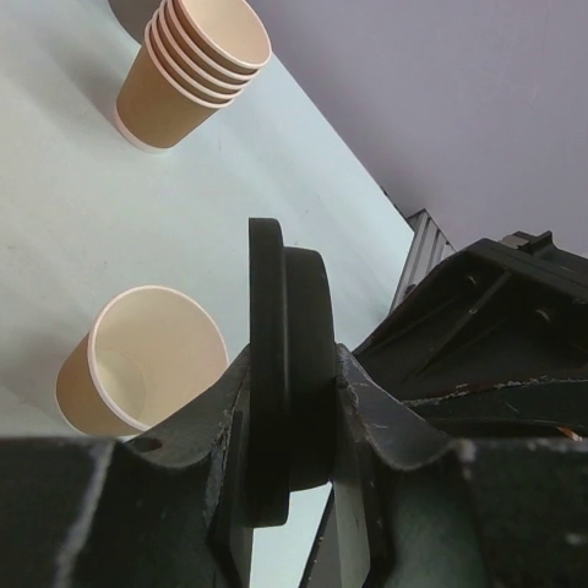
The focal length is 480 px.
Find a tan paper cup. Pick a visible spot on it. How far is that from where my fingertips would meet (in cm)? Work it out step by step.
Where the fingertips would meet: at (294, 354), depth ≈ 14.9 cm
Tan paper cup: at (151, 354), depth ≈ 33.9 cm
Ahead = object depth − fingertip depth = 33.9 − 14.9 = 19.0 cm
Right of the fingertips ≈ -10.4 cm
Down from the fingertips ≈ 2.3 cm
Distance = √(ahead² + right² + down²) = √(19.0² + (-10.4)² + 2.3²) = 21.8 cm
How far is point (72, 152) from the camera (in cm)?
39.3
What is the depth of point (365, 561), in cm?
7.4
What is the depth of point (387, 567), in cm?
6.7
